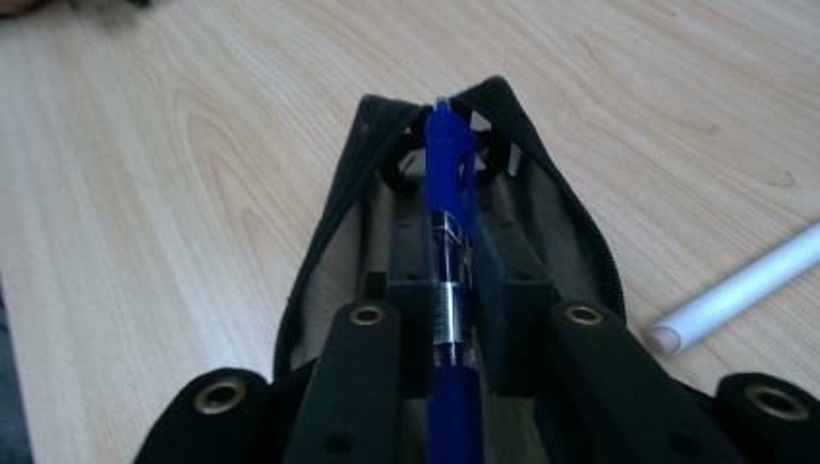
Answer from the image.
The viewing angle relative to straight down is 29°.
